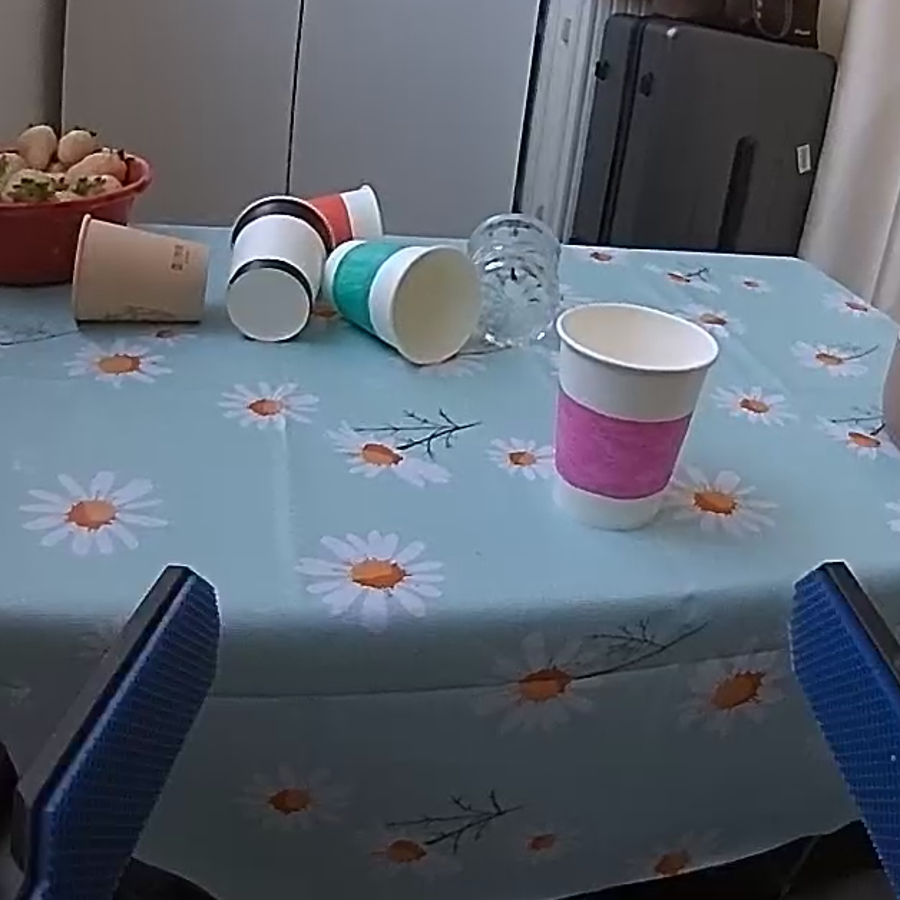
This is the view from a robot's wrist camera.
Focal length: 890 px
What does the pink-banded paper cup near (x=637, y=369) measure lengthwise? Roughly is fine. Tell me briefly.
That's around 0.10 m.
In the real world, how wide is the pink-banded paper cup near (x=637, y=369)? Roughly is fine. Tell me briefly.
It's about 0.06 m across.
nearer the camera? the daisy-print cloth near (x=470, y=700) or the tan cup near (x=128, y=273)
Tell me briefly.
That would be the daisy-print cloth.
